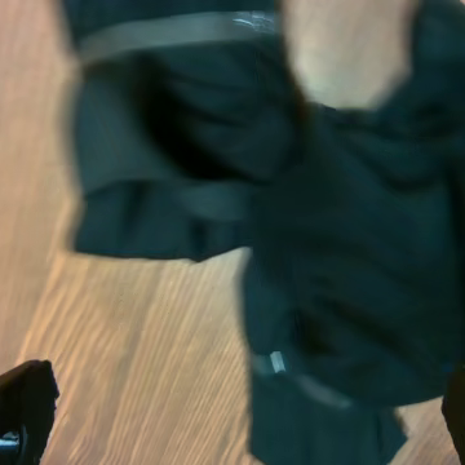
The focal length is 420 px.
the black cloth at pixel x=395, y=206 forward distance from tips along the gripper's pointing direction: 0.138 m.
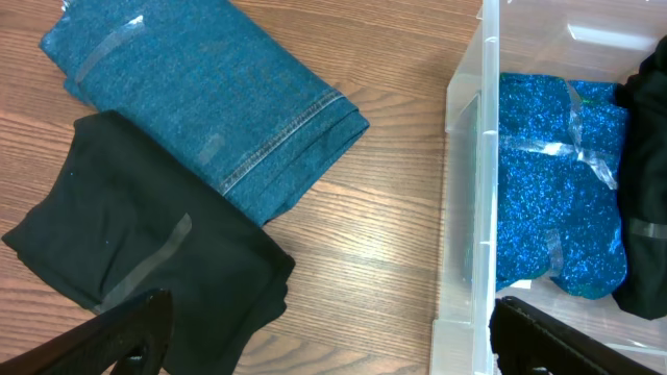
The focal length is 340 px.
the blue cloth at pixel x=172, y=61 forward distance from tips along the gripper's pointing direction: 0.281 m.
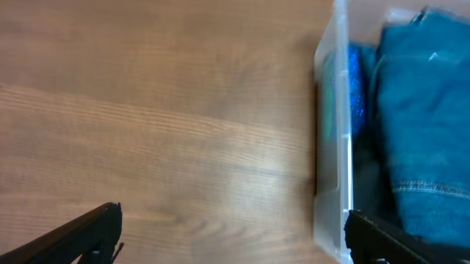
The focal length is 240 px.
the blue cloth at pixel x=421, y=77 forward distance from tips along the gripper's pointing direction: 0.240 m.
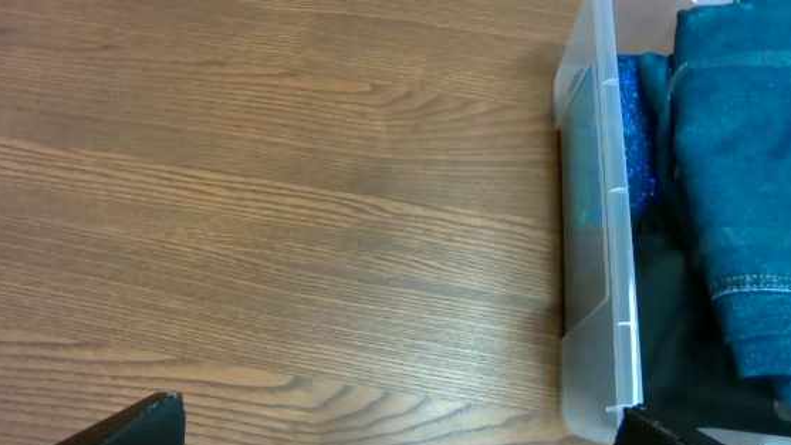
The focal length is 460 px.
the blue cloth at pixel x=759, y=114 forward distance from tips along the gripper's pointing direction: 0.258 m.
